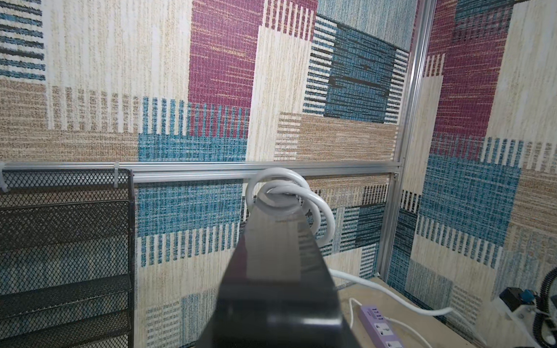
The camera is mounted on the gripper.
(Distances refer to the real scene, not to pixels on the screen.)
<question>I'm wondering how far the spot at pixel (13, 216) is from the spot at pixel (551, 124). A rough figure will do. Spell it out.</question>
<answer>ninety-nine centimetres</answer>
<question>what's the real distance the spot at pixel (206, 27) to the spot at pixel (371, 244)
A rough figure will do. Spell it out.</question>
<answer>eighty centimetres</answer>
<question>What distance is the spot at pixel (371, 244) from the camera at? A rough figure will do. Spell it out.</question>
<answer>eighty-eight centimetres</answer>
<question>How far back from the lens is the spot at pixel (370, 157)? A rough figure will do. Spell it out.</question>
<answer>seventy-seven centimetres</answer>
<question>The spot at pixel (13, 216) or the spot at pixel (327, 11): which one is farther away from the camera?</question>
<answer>the spot at pixel (327, 11)</answer>
